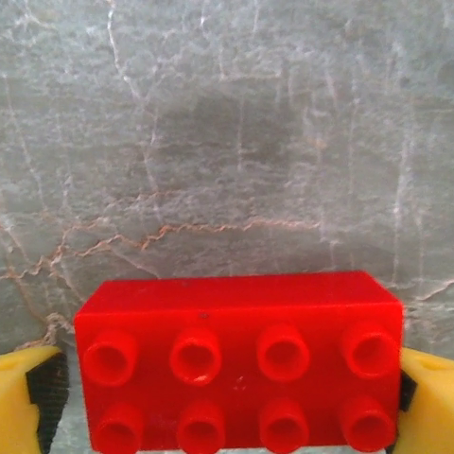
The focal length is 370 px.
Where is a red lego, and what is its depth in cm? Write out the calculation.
Location: (276, 363)
Edge pixels: (80, 368), (398, 360)
Size in pixels = √((398 - 80)² + (368 - 360)²) = 318 px
Actual size ≈ 6.1 cm
Depth = focal length · actual size / size in pixels = 370 · 6.1 / 318 = 7.1 cm
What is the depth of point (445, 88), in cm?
7.9
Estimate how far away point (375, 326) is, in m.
0.071
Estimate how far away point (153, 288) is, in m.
0.083
